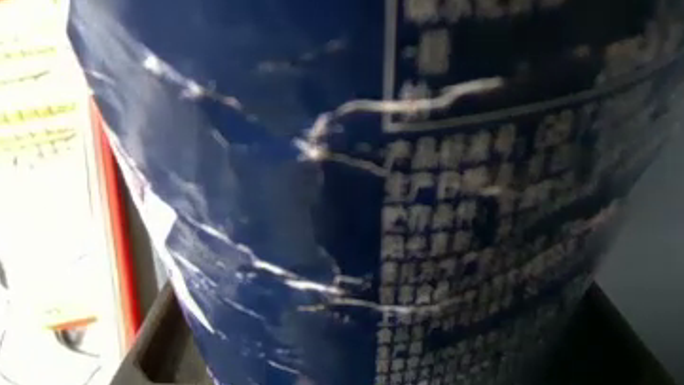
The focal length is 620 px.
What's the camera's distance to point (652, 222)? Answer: approx. 229 millimetres
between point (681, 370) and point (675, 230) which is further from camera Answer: point (675, 230)
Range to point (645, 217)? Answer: approx. 231 millimetres
